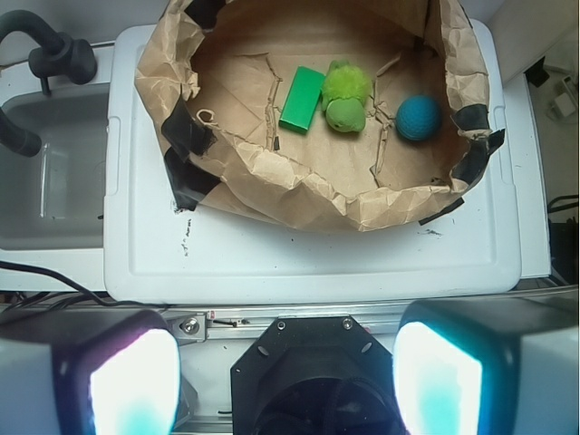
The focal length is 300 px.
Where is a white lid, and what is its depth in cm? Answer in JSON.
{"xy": [308, 257], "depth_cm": 29.0}
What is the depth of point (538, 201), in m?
0.30
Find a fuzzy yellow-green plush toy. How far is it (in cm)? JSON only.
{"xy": [344, 95], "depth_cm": 27.3}
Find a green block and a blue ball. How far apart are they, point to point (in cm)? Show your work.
Green block: pixel (301, 99), depth ~ 29.1 cm
Blue ball: pixel (418, 118), depth ~ 26.5 cm
Gap in the image plane ~ 10.7 cm
Depth gap = 29.1 - 26.5 = 2.6 cm
Distance = sqrt(gap in the image plane**2 + depth gap**2) = sqrt(10.7**2 + 2.6**2) = 11.0 cm
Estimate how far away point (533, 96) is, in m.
0.31
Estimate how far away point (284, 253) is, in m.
0.29
